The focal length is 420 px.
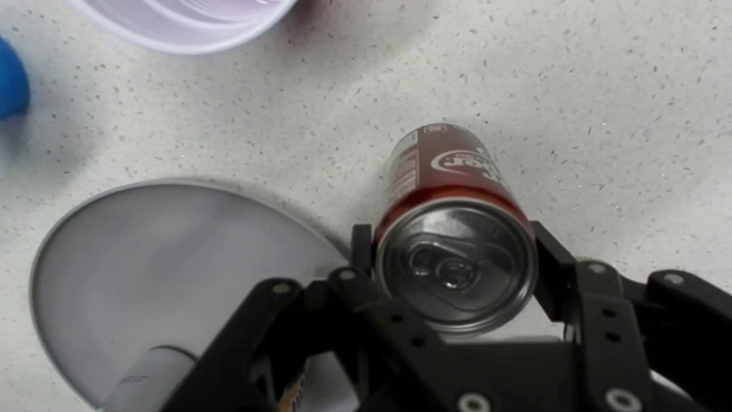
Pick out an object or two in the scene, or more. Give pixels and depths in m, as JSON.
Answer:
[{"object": "speckled white counter", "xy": [629, 172], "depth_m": 0.259}]

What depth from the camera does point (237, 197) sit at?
0.882ft

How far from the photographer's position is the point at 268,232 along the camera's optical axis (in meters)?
0.284

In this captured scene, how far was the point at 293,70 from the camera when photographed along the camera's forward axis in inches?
9.63

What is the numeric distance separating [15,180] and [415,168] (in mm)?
286

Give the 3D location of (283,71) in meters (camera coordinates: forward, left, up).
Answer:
(0.245, 0.051, 0.076)

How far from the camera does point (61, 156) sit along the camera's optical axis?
0.276 metres

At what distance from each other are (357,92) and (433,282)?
13.9 cm

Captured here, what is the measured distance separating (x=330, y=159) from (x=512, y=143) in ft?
0.371

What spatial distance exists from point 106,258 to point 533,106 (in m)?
0.308

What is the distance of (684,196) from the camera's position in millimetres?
263

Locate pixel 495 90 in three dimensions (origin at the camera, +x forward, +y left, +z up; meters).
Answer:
(0.243, -0.073, 0.064)

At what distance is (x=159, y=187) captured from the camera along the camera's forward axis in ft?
0.882

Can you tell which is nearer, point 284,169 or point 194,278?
point 284,169

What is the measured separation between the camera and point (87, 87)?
256 mm

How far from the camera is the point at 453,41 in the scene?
234mm

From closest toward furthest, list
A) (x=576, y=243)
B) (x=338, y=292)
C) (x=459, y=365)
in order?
1. (x=459, y=365)
2. (x=338, y=292)
3. (x=576, y=243)

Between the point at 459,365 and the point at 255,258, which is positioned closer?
the point at 459,365
